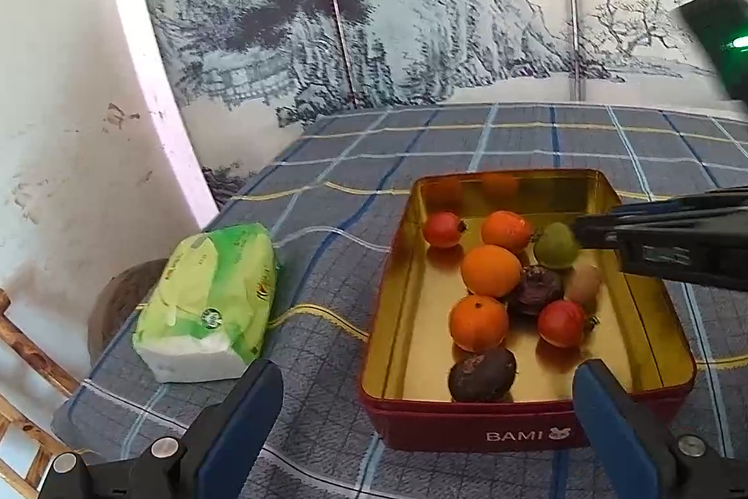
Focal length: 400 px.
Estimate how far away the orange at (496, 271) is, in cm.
27.1
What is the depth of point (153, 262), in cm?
86.0
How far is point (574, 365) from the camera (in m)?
0.239
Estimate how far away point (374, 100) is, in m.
0.840
